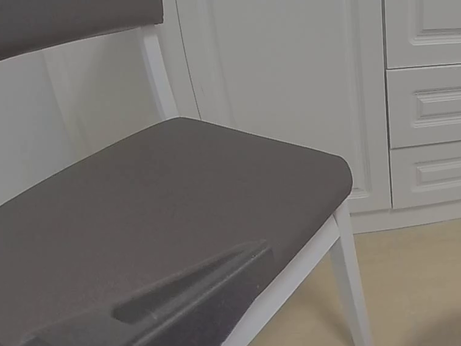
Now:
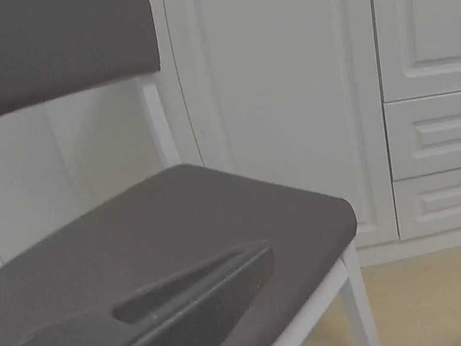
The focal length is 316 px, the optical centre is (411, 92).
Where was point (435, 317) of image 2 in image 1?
[422, 288]
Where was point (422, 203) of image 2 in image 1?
[418, 174]
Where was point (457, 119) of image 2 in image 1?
[459, 91]
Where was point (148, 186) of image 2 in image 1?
[145, 137]
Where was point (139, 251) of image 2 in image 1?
[131, 199]
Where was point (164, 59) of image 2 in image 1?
[168, 12]
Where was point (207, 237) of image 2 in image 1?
[200, 187]
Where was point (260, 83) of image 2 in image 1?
[264, 42]
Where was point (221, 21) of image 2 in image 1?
out of view
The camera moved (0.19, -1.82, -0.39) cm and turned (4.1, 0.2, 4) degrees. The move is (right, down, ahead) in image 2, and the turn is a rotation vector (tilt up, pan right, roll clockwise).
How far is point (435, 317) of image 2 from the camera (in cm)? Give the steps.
Same point in image 1: (422, 288)
Lens distortion: too large to triangulate
Depth: about 60.6 cm
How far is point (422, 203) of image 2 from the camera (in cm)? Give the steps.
Same point in image 1: (418, 174)
Lens distortion: small
Corrected for the turn = (418, 174) rotated by (-4.1, -0.2, -4) degrees = (424, 198)
Parallax in y = 198 - 203 = -5 px, too small to triangulate
Depth: about 73.4 cm
